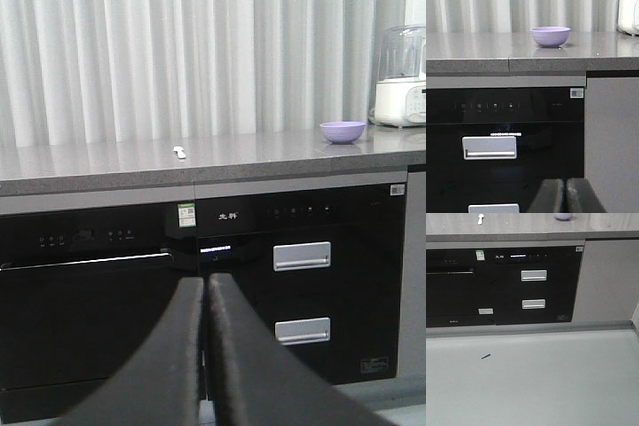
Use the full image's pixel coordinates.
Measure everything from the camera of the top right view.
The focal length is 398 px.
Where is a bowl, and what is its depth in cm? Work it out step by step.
Location: (550, 36)
Endpoints: (533, 37), (568, 37)
Apparent span = 568 - 533 = 35 px
True span ≈ 11.5 cm
Depth = focal length · true span / apparent span = 398 · 11.5 / 35 = 130.8 cm
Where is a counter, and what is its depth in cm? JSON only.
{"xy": [631, 61], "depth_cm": 114.4}
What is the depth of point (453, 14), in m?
1.74
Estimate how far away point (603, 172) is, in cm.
126.5
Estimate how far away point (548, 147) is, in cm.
123.5
